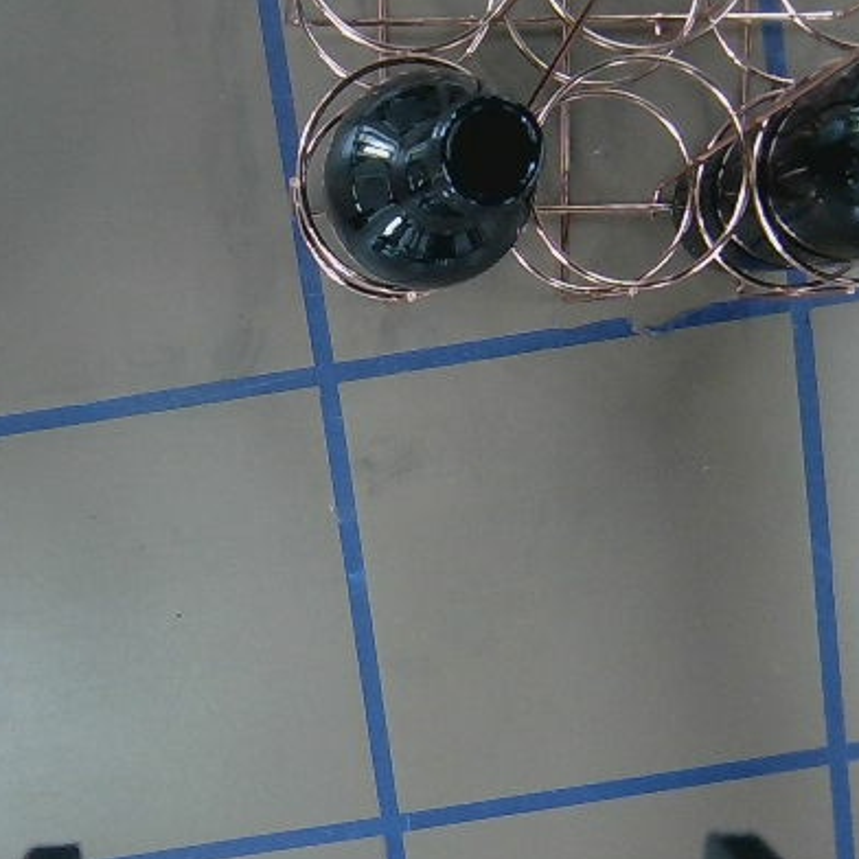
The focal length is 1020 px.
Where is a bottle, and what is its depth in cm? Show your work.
Pixel: (391, 163)
Edge pixels: (405, 285), (453, 73)
Size in pixels = √((453 − 405)² + (285 − 73)²) = 217 px
Physical size ≈ 7.1 cm
Depth = focal length × physical size / size in pixels = 1020 × 7.1 / 217 = 33.4 cm
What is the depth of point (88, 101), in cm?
48.9
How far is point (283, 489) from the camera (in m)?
0.517
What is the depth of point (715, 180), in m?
0.445
